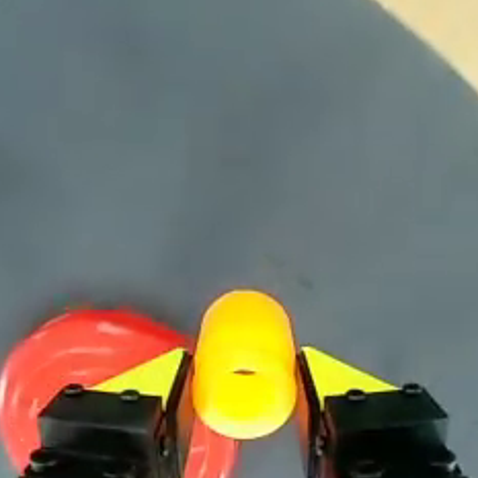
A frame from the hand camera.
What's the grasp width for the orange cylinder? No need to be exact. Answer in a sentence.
A grasp on the orange cylinder requires a jaw opening of about 3cm.
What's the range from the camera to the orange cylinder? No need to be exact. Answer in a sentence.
The range from the camera to the orange cylinder is 10cm.
